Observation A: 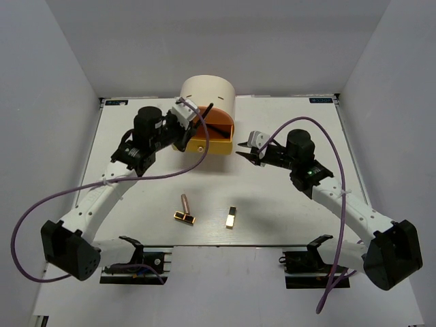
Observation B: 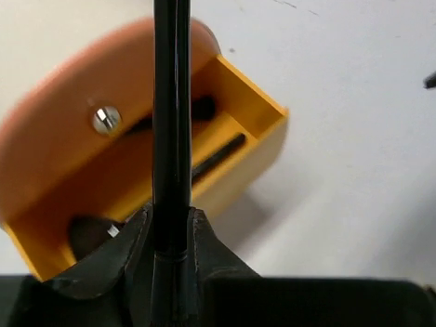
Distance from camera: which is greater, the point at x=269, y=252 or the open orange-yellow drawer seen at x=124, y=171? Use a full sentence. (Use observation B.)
Of the pair the point at x=269, y=252 and the open orange-yellow drawer seen at x=124, y=171, the one farther out is the point at x=269, y=252.
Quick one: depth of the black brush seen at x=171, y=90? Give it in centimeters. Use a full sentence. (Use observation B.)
Looking through the camera, the black brush seen at x=171, y=90 is about 12.7 centimeters away.
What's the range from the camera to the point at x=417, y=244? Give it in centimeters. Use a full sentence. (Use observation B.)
Measured from the camera, the point at x=417, y=244 is 40.0 centimeters away.
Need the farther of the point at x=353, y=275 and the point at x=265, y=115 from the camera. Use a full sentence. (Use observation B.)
Of the point at x=353, y=275 and the point at x=265, y=115, the one farther from the camera is the point at x=353, y=275.
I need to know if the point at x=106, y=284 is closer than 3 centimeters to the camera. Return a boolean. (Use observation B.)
false
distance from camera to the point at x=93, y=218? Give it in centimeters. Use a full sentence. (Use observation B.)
The point at x=93, y=218 lies at roughly 31.8 centimeters from the camera.
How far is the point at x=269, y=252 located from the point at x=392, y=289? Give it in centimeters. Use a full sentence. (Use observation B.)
In the real scene, the point at x=269, y=252 and the point at x=392, y=289 are separated by 38.4 centimeters, point to point.
